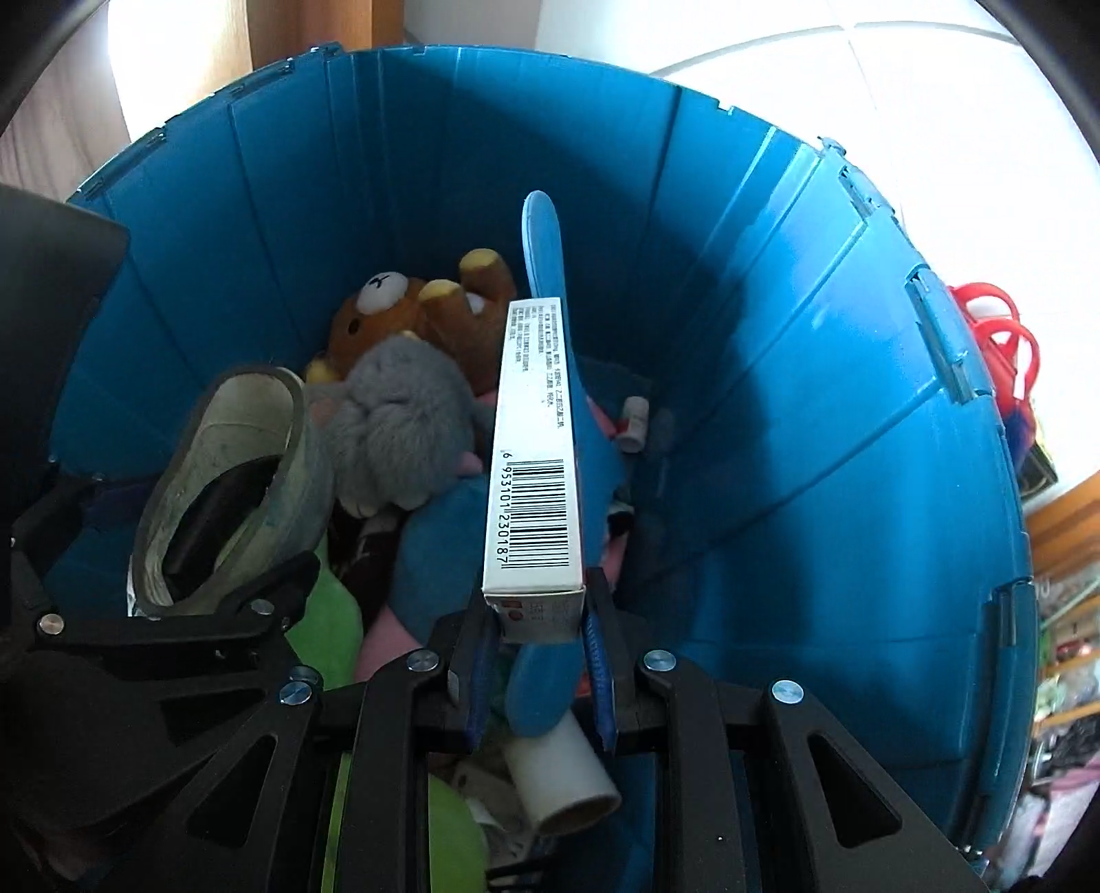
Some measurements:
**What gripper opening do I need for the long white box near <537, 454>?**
23 millimetres

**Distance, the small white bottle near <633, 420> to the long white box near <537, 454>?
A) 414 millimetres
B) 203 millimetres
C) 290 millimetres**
C) 290 millimetres

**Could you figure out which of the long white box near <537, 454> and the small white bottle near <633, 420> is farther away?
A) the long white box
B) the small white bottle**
B) the small white bottle

